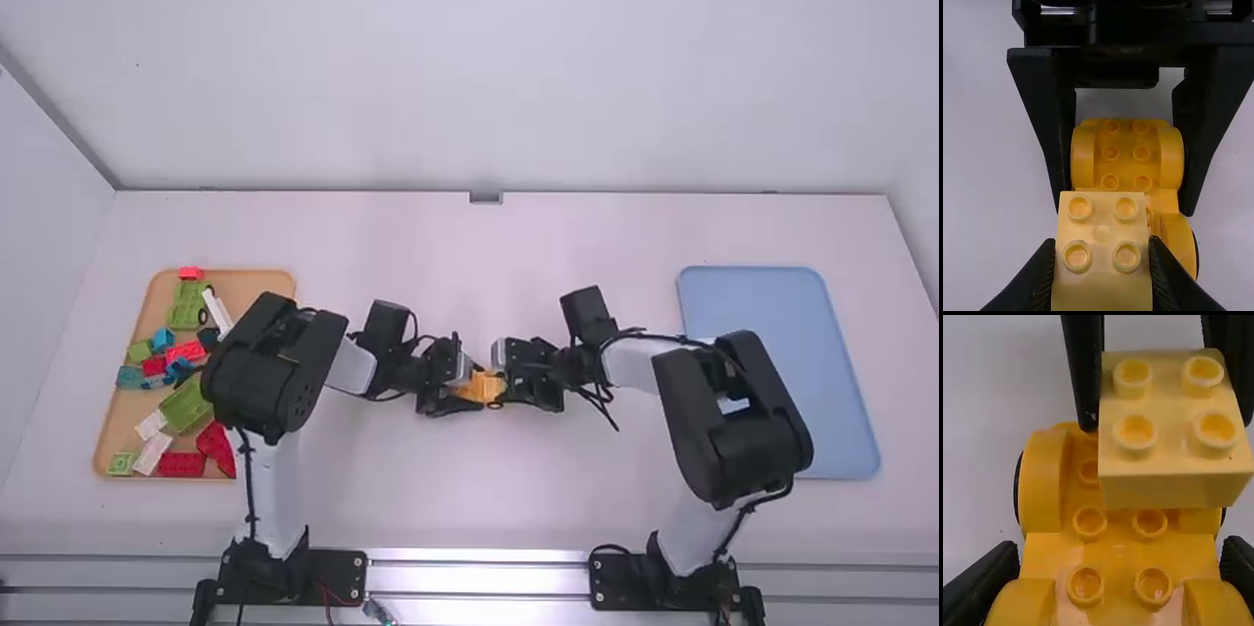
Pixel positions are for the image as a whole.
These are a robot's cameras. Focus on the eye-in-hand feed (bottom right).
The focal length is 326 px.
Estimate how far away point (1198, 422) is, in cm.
7.0
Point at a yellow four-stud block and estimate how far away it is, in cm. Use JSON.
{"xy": [1176, 415], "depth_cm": 7.5}
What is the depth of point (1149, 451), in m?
0.068
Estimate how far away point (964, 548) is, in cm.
11.1
